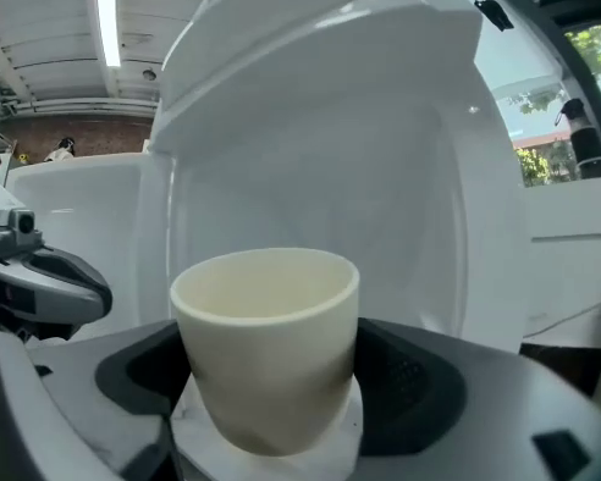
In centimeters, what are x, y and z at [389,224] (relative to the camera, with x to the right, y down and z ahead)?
(11.5, -2.1, 23.4)

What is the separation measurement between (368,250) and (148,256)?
0.280 metres

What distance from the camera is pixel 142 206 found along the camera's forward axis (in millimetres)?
165

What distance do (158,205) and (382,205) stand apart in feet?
0.913

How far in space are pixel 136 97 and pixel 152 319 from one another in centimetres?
416.1

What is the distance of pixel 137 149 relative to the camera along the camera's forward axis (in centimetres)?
239.2

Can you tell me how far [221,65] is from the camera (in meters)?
0.105

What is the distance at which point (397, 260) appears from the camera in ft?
0.763

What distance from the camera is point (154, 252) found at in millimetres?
173

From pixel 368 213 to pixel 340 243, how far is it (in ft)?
0.190

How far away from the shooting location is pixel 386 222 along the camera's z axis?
0.235 metres

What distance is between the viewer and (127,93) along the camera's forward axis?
186.8 cm

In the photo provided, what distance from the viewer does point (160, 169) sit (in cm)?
17.4

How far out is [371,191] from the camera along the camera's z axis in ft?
0.768

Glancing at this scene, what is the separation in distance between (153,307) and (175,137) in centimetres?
19.3

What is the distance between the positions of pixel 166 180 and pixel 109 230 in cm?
9.6

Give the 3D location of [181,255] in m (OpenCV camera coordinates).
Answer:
(-0.140, 0.019, 0.191)

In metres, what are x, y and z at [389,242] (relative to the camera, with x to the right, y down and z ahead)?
(0.117, 0.003, 0.238)
